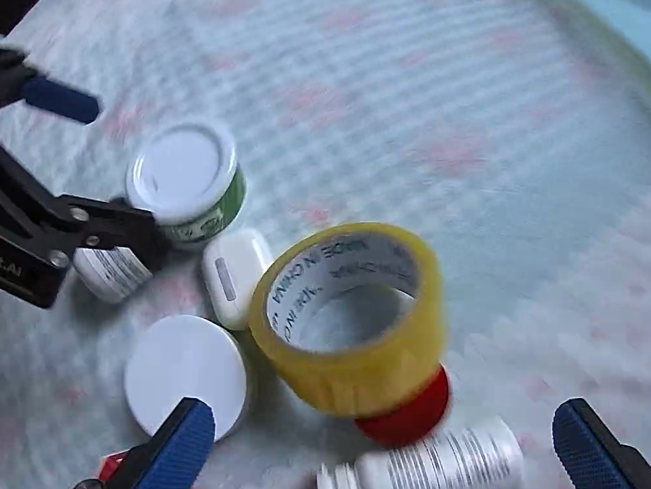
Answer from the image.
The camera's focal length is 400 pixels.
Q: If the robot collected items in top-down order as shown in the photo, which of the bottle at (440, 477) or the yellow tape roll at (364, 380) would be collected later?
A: the bottle
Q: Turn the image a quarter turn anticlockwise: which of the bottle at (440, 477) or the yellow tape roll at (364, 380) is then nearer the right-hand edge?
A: the bottle
